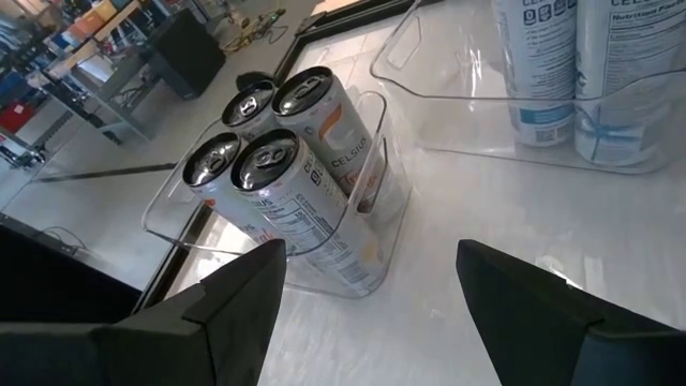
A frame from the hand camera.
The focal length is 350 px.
From which side of the photo should a sideways-moving cover start so that the white can at column 537, row 21 stays visible longer than the soda can at column 313, row 106, right or left?

left

Calling sorted(objects, key=lambda o: o.y) on pixel coordinates with y pointing down, which is first, the soda can at column 313, row 106 or the white can at column 537, row 21?

the white can

After a horizontal flip of the picture, which one should I tell a viewer is the rightmost, the white can at column 537, row 21 or the soda can at column 313, row 106?

the soda can

